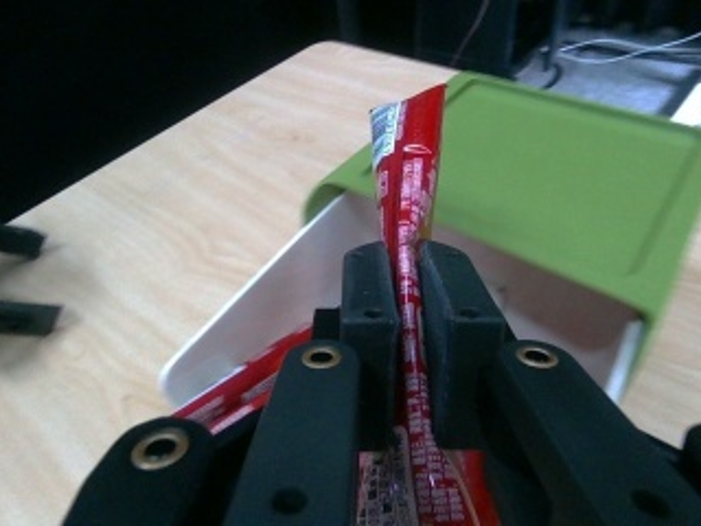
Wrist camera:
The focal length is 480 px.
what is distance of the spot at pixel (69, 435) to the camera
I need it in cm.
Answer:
28.2 centimetres
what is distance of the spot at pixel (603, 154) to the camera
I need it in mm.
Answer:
214 millimetres
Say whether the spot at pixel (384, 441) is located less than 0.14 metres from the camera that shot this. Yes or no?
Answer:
Yes
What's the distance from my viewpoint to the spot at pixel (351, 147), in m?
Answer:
0.458 metres
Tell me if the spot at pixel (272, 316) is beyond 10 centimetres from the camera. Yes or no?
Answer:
Yes
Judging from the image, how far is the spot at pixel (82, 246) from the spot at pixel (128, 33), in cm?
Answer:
68.6 centimetres
